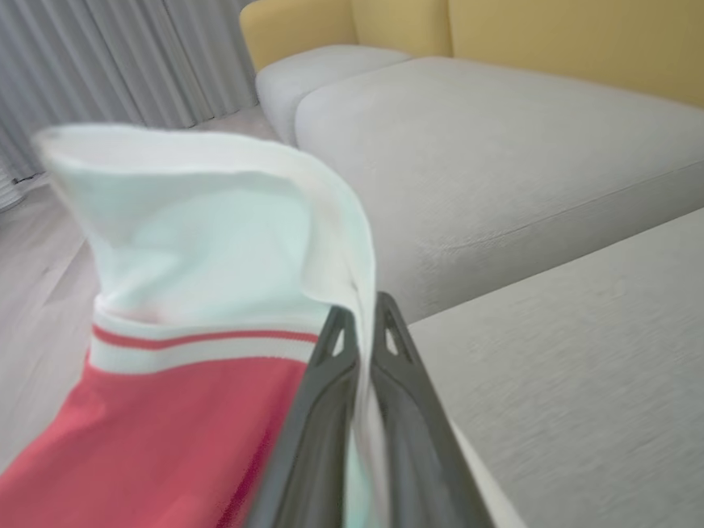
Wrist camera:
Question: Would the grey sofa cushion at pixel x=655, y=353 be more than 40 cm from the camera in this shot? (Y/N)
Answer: N

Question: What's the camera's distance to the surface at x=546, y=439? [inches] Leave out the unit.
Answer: 8.2

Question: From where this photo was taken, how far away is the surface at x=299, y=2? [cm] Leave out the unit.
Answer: 228.9

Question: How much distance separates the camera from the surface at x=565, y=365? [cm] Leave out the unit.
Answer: 24.6

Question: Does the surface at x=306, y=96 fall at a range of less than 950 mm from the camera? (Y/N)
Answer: N

